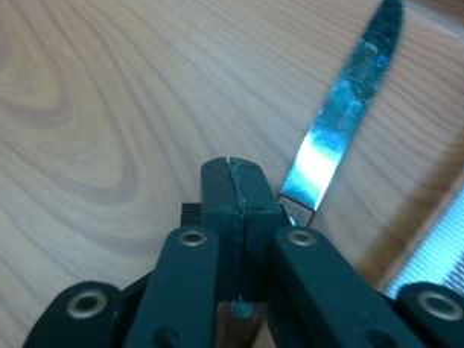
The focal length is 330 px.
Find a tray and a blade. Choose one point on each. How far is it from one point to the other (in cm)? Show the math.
Tray: at (32, 136), depth ≈ 13.5 cm
Blade: at (341, 111), depth ≈ 12.4 cm
Offset in the image plane ≈ 12.2 cm
Depth offset = 13.5 - 12.4 = 1.1 cm
Total distance = √(offset in the image plane² + depth offset²) = √(12.2² + 1.1²) = 12.2 cm
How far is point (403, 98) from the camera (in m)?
0.123
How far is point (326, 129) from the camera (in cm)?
12.1
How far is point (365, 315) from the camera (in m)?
0.049
